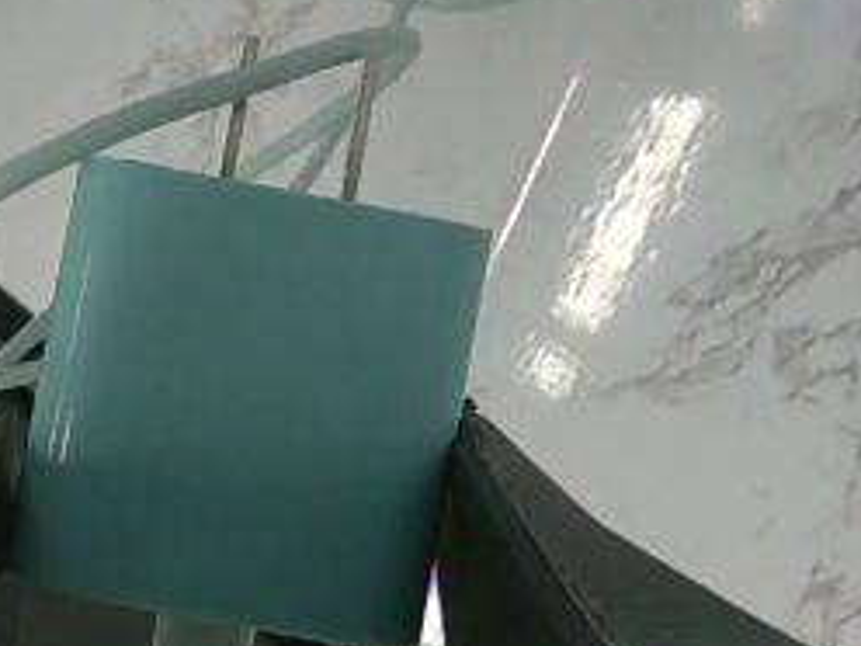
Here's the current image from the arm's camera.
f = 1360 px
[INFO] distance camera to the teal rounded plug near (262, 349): 12.8 centimeters.
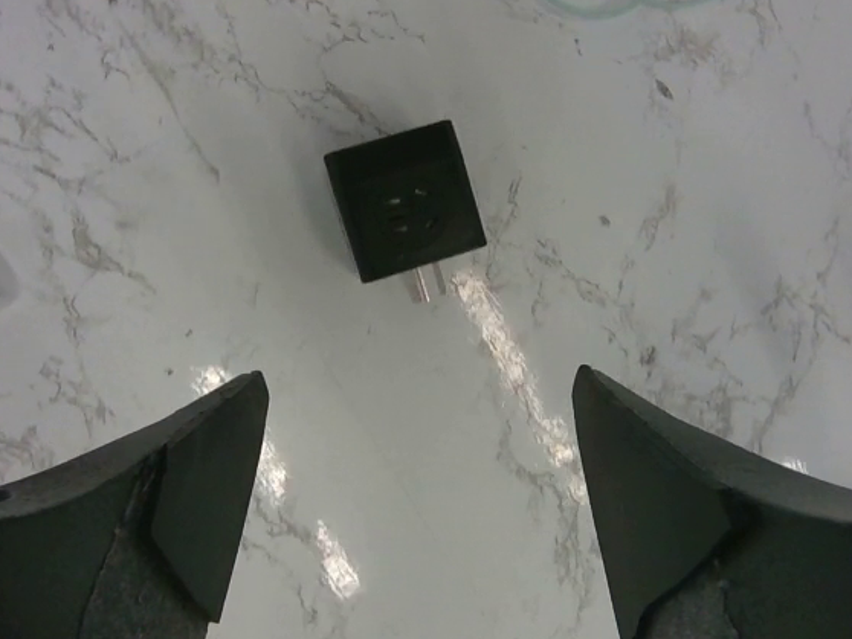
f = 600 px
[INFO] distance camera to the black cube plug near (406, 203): 26.0 centimeters.
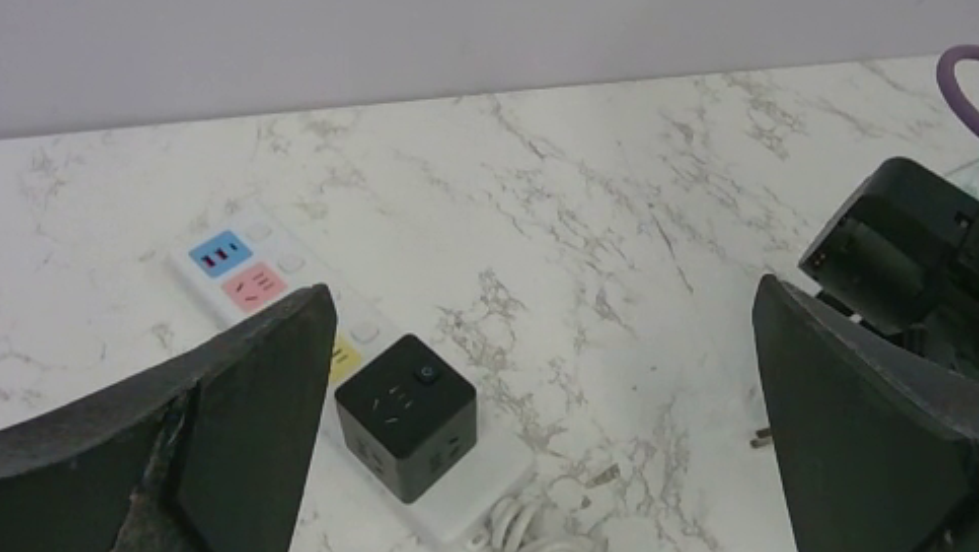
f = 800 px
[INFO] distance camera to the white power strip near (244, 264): 56.8 centimeters.
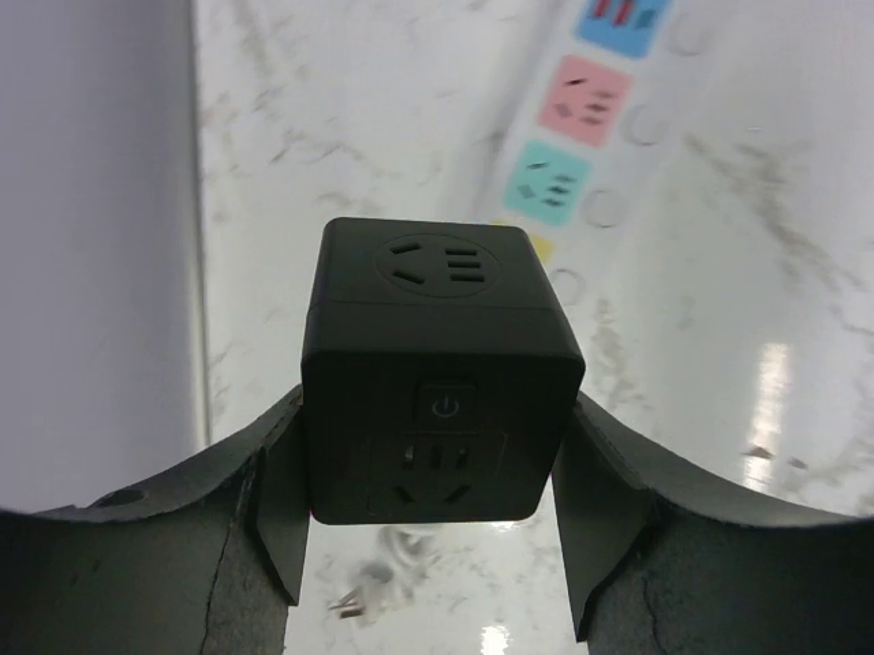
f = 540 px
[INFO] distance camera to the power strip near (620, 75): 24.7 centimeters.
